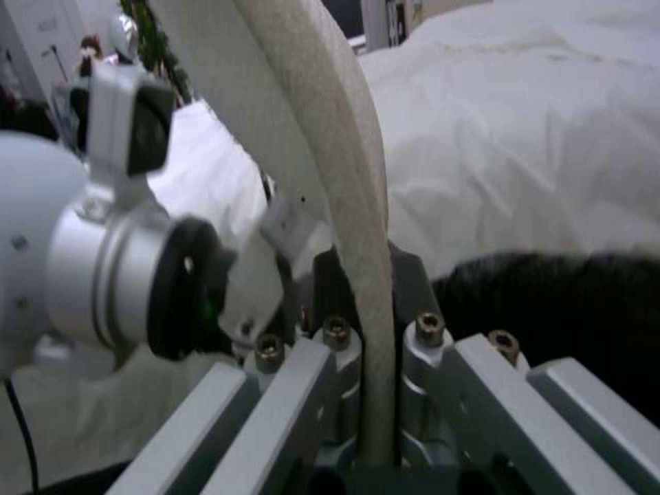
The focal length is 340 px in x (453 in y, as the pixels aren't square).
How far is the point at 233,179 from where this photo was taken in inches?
17.18

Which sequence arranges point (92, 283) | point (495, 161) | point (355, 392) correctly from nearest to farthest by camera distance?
point (355, 392)
point (92, 283)
point (495, 161)

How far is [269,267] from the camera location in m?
0.205

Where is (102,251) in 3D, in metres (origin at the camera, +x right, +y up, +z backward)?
(-0.145, -0.002, -0.213)

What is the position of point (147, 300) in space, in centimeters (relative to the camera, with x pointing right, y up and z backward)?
(-11.7, -2.5, -21.4)

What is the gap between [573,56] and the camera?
0.559 metres

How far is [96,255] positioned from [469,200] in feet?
1.194

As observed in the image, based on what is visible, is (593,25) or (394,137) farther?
(593,25)

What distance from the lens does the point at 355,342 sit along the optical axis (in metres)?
0.095

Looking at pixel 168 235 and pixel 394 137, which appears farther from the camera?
pixel 394 137

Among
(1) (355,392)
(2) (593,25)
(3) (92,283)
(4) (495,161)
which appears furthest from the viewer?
(2) (593,25)

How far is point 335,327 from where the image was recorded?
0.319 ft

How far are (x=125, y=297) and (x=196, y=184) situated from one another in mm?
260

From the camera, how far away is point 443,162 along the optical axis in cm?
40.3

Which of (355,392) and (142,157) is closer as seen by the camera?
(355,392)

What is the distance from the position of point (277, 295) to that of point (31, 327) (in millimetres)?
169

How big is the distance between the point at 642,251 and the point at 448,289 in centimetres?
23.4

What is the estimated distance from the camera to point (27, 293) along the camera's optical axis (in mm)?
214

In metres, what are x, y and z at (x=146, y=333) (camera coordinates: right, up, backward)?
(-0.120, -0.042, -0.218)

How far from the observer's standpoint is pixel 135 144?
0.211 m

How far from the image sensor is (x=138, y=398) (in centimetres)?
41.9

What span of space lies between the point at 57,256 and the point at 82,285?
2.1cm

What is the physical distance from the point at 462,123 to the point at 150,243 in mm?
377
